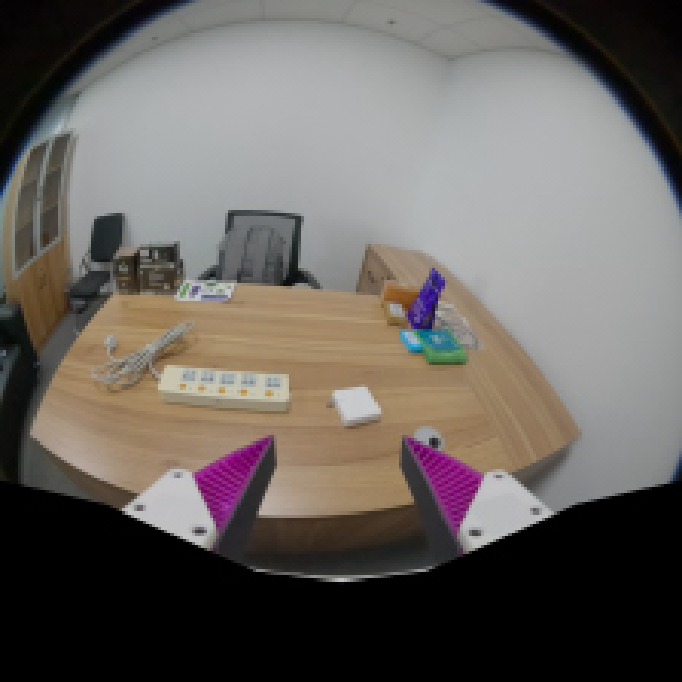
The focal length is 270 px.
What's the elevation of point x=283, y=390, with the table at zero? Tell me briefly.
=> Its height is 3.4cm.
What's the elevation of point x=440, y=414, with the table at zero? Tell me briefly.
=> Its height is 0.0cm.
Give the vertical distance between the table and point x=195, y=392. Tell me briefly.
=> Its height is 3.3cm.
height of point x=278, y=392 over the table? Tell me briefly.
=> Its height is 3.4cm.
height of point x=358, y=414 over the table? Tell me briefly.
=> It's 2.7cm up.
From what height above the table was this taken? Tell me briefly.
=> It's 41.7cm up.
